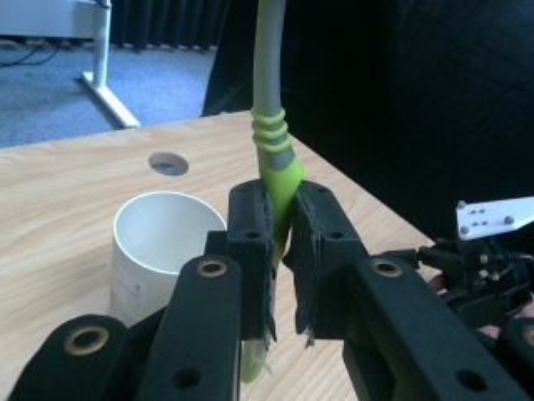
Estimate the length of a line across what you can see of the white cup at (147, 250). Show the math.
Physical size ≈ 8.8 cm
Endpoints: (111, 298), (190, 196)
Size in the image = √((190 - 111)² + (298 - 196)²) = 129 px
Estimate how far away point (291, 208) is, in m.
0.107
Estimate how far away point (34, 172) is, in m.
0.377
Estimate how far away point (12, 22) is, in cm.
142.1
